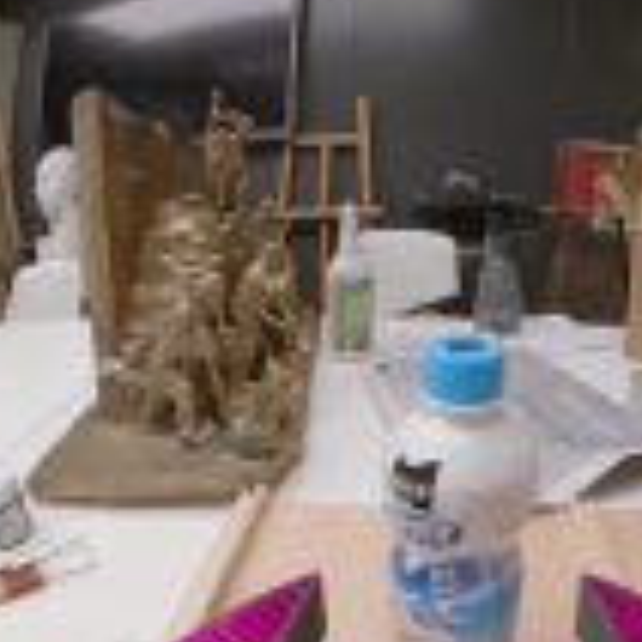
the bottle at (457, 536) camera distance: 0.181 m
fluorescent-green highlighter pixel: not found
d_depth(the spot at (281, 542), the spot at (523, 578)): 0.193 m
depth to the spot at (457, 626): 0.190 m
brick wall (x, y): no brick wall in view
